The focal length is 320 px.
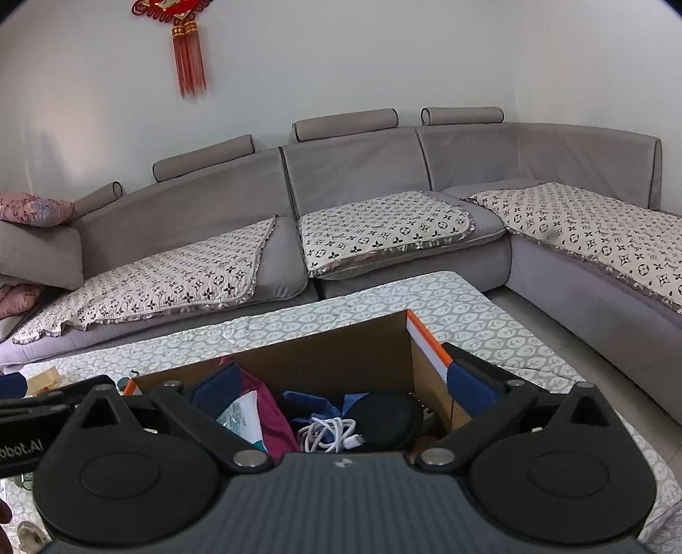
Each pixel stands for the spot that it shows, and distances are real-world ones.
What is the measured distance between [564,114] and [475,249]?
964mm

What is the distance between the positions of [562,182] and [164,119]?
173.8cm

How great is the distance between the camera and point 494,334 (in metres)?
0.309

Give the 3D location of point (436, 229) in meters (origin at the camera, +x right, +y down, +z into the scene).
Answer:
(0.226, -0.165, 0.788)

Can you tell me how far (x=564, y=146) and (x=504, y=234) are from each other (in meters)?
0.695

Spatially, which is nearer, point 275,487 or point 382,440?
point 275,487

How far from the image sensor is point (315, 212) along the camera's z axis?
114.2 centimetres

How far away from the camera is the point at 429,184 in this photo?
4.234ft

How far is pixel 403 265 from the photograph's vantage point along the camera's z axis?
2.578 feet

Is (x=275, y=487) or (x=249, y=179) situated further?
(x=249, y=179)

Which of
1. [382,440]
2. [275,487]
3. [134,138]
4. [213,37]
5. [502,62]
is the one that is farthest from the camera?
[502,62]

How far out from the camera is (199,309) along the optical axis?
696 mm

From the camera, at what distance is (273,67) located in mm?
1047

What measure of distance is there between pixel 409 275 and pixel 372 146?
27.02 inches

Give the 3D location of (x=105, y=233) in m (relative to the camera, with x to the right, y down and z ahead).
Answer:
(-1.068, -0.265, 1.088)

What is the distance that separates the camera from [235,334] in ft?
1.295

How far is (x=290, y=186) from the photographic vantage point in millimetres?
1199

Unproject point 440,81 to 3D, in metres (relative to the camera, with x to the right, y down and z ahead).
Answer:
(0.428, -0.985, 1.197)

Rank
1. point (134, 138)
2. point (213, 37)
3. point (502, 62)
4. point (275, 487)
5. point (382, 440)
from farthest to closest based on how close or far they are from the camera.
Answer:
point (502, 62), point (134, 138), point (213, 37), point (382, 440), point (275, 487)

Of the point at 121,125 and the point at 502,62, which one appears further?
the point at 502,62

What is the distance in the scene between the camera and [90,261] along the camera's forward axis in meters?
1.102

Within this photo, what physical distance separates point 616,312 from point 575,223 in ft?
0.842

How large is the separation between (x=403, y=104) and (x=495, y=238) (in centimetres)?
80.6
